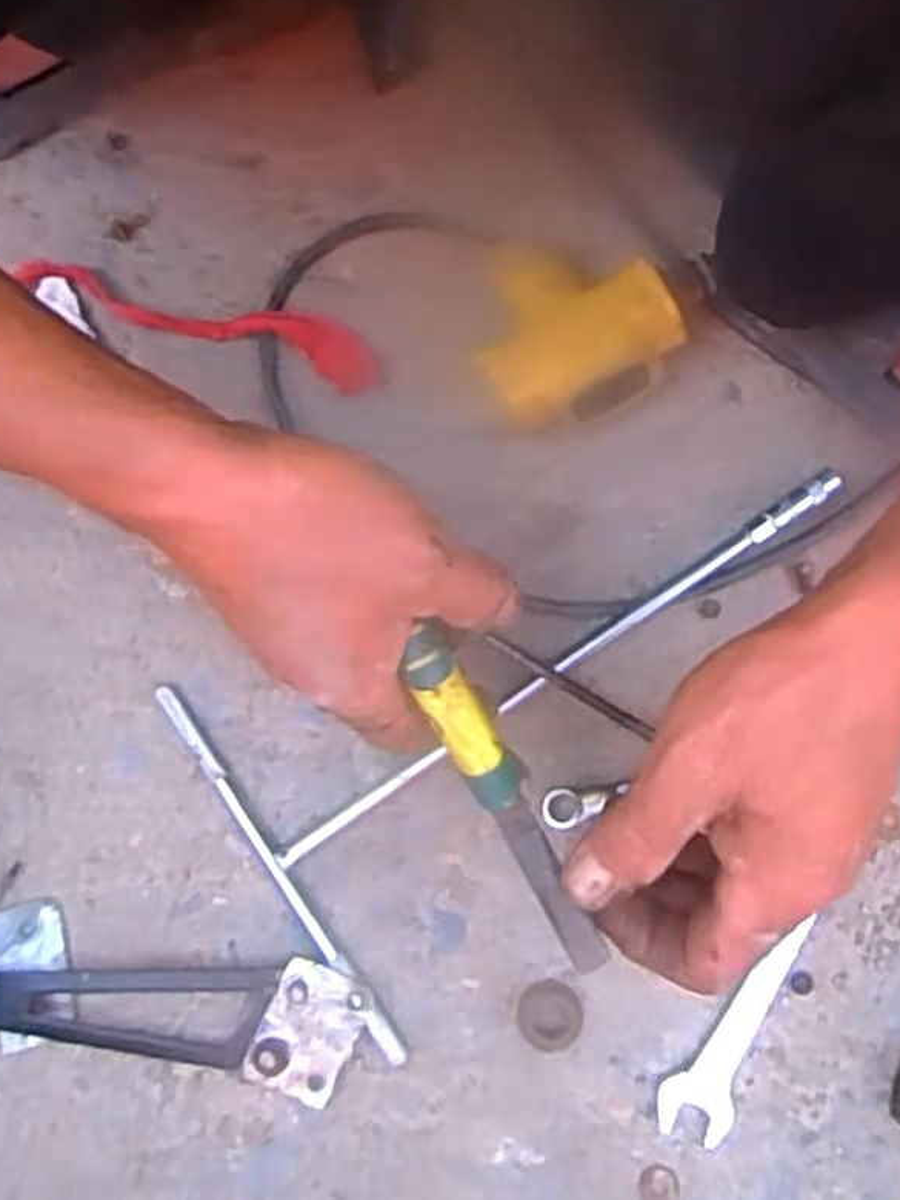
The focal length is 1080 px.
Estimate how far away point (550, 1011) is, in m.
0.424
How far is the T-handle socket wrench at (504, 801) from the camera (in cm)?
46.1
